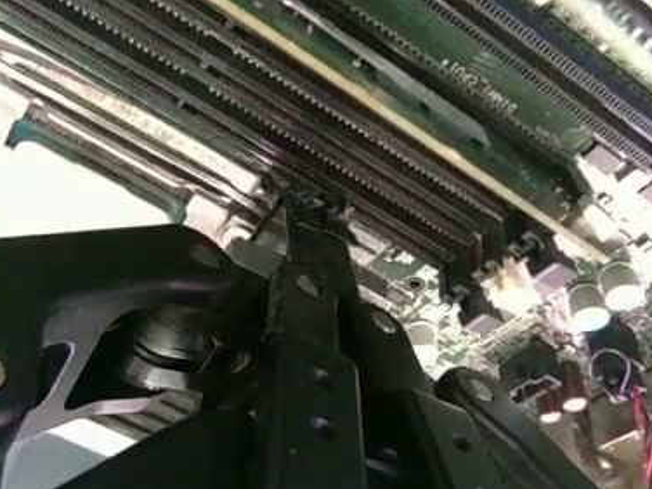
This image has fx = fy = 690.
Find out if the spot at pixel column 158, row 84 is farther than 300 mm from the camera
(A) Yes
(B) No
(B) No
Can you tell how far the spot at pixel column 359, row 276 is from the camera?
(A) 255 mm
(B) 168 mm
(B) 168 mm
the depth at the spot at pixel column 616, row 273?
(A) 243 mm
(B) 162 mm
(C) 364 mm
(B) 162 mm
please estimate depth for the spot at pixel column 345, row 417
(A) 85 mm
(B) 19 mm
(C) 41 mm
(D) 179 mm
(A) 85 mm
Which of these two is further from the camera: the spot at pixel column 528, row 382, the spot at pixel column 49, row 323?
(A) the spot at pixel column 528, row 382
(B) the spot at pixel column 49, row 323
(A) the spot at pixel column 528, row 382
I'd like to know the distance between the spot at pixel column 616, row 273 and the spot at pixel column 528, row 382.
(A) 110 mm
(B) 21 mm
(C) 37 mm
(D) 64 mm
(C) 37 mm
